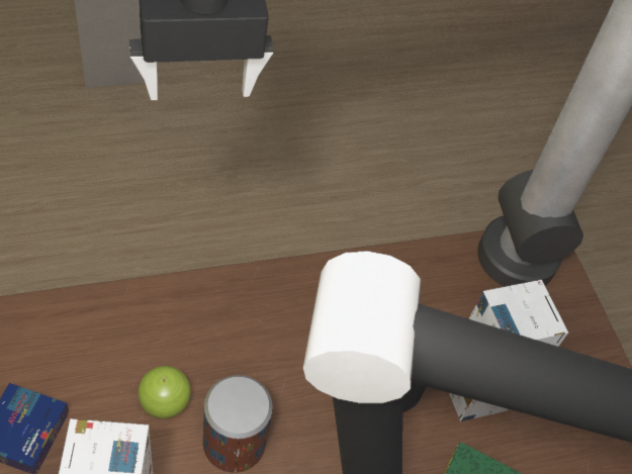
Checking: how far is the point at (219, 399) from my camera right now? In cm, please. Format: JSON
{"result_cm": 93}
What's the range from the camera to the point at (547, 389)? In cm, please. Format: JSON
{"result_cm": 56}
Depth of the box seen at (21, 429) from the viewer? In cm, please. Format: JSON
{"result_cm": 97}
camera to the point at (495, 34) distance pls
In cm, please. Format: JSON
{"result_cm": 274}
